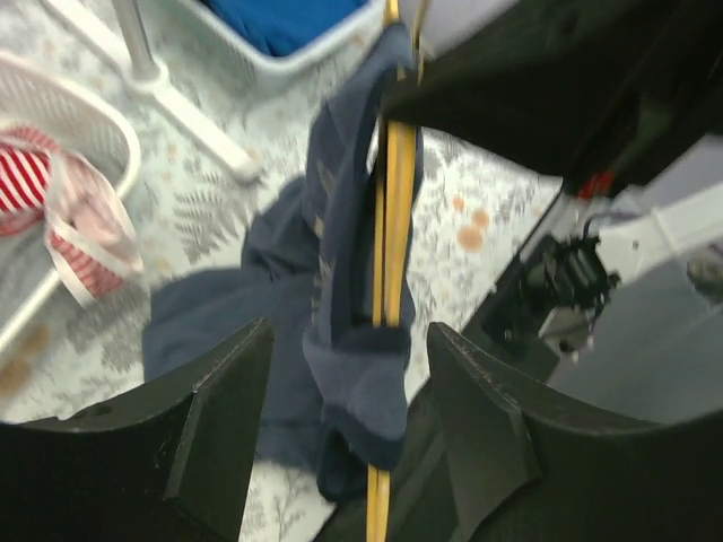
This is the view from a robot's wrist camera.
Guess how far the spot at pixel (353,171) is from the lens. I need it in metres. Number only.
0.226
Guess how far the spot at pixel (486,391) is from the lens. I need it in metres. Number only.
0.085
Guess how far the spot at pixel (37,280) is from the lens. I need it in metres. Number only.
0.394
Guess how far the spot at pixel (653,277) is from the lens. I need it in metres. Number only.
0.703
Guess how far the spot at pixel (50,381) is from the lens. I need it in metres. Number only.
0.433
Guess how far the spot at pixel (407,238) is from the lens. I need it in metres. Number only.
0.212
distance the spot at pixel (486,391) and the spot at pixel (341,356)
I need it in metres. Number only.
0.152
